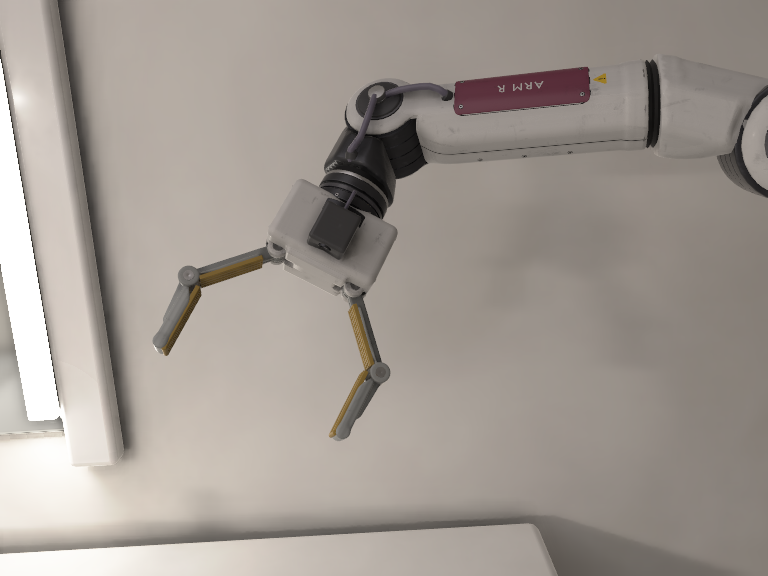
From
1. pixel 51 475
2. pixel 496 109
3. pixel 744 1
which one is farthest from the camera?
pixel 51 475

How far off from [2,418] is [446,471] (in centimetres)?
64.6

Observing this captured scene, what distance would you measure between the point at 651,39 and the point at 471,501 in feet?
2.30

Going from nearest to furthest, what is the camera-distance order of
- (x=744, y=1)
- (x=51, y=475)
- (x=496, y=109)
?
1. (x=496, y=109)
2. (x=744, y=1)
3. (x=51, y=475)

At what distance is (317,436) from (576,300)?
1.396ft

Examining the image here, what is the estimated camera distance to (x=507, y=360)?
99.9 centimetres

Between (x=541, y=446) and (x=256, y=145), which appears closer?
(x=256, y=145)

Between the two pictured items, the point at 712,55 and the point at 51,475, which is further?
the point at 51,475

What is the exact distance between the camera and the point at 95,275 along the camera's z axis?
946 mm

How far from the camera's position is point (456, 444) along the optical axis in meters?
1.03

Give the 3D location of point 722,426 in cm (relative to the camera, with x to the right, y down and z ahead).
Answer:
(50.4, 20.6, 102.6)

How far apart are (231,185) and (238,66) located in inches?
6.14

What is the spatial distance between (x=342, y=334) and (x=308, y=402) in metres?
0.12

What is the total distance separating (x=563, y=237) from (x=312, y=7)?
45.6 centimetres

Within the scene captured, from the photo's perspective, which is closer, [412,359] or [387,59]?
[387,59]

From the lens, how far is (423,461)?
103.1 cm

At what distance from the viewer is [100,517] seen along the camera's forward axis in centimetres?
104.3

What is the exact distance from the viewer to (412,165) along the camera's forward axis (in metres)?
0.64

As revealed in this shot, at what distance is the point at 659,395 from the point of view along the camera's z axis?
39.90 inches

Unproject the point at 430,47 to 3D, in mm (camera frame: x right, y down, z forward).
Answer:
(61, -316, 904)

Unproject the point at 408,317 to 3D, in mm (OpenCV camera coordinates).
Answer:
(35, 42, 983)

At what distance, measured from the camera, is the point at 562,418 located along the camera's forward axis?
1019 millimetres

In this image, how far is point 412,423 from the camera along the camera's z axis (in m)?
1.02
